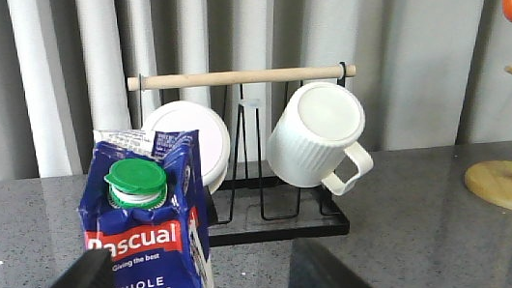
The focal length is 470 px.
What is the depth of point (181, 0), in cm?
58.9
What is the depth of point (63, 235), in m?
0.544
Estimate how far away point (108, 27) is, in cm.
58.9
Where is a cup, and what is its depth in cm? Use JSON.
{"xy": [320, 127], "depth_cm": 44.9}
